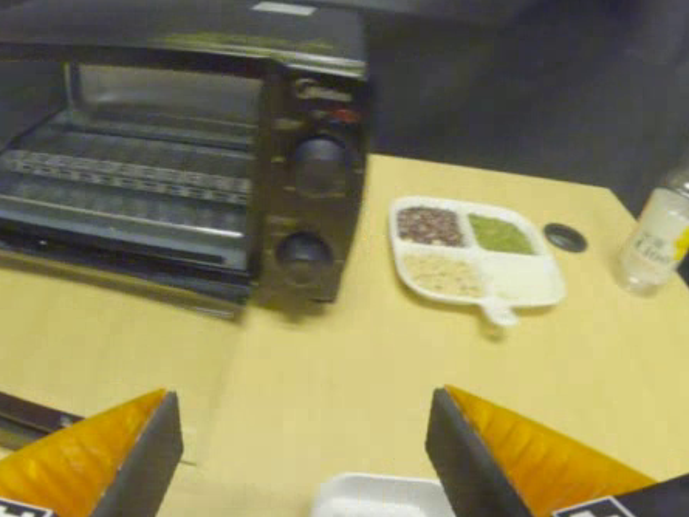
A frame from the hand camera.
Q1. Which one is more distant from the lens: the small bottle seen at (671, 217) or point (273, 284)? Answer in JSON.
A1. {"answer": "small bottle seen at (671, 217)"}

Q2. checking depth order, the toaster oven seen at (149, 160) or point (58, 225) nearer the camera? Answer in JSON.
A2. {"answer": "point (58, 225)"}

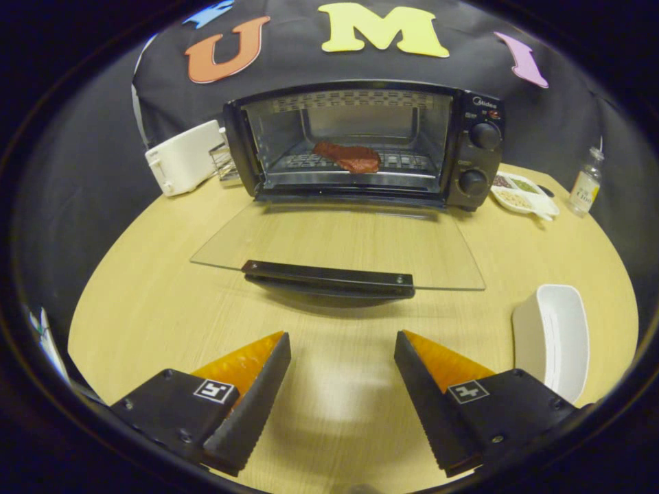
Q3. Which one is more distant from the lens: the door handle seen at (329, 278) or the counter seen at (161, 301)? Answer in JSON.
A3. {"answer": "counter"}

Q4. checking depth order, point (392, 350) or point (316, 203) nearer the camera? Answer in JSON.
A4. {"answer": "point (392, 350)"}

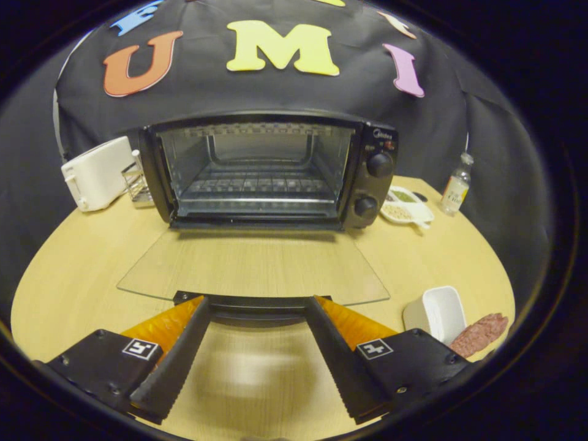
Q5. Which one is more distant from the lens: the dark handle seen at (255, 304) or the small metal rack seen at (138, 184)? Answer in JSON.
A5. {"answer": "small metal rack"}

